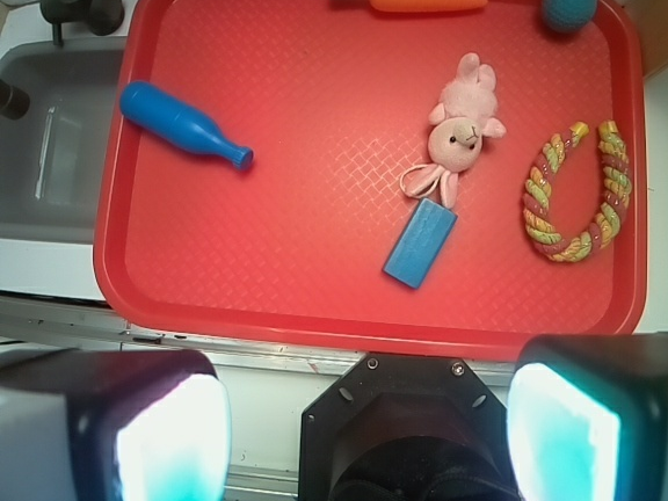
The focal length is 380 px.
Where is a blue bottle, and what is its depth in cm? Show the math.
Pixel: (168, 117)
Endpoints: (122, 92), (251, 162)
Size in the image = √((251 − 122)² + (162 − 92)²) = 147 px
True size ≈ 12.5 cm
Distance = focal length × true size ÷ size in the image = 380 × 12.5 ÷ 147 = 32.3 cm
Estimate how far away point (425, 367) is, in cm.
30.0
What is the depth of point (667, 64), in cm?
29.9
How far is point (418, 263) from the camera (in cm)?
31.2
